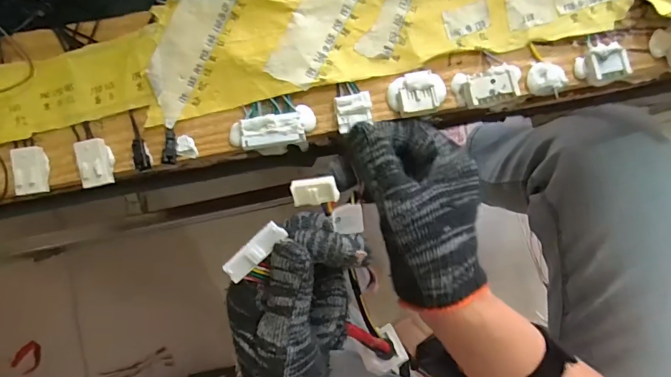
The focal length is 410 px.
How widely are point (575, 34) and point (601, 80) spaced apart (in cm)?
3.4

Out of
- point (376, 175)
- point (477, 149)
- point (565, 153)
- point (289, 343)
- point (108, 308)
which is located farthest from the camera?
point (108, 308)

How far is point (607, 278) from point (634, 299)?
0.027 meters

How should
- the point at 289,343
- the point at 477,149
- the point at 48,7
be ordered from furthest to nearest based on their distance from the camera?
the point at 477,149
the point at 48,7
the point at 289,343

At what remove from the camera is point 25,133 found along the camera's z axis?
0.821ft

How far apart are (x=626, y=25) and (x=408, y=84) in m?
0.152

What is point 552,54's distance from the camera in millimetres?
268

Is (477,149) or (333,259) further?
(477,149)

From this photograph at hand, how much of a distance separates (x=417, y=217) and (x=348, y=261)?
0.047 metres

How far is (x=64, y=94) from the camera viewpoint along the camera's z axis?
0.255m

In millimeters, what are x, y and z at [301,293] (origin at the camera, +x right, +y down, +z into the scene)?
(-18, 56, 221)

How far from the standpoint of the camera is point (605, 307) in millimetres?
373

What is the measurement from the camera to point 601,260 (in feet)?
1.193

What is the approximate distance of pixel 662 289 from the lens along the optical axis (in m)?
0.350

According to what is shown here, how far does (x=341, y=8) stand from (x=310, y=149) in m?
0.092

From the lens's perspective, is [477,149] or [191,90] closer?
[191,90]

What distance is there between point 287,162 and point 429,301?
131 millimetres

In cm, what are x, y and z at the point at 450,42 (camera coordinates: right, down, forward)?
(7.3, -9.3, 26.3)

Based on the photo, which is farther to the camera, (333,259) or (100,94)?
(100,94)

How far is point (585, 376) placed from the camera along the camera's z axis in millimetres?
297

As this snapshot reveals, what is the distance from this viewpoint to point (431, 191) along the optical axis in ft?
0.791

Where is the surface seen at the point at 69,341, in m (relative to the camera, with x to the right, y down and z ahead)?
(-0.650, 0.374, 1.012)

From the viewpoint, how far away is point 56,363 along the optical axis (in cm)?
100.4
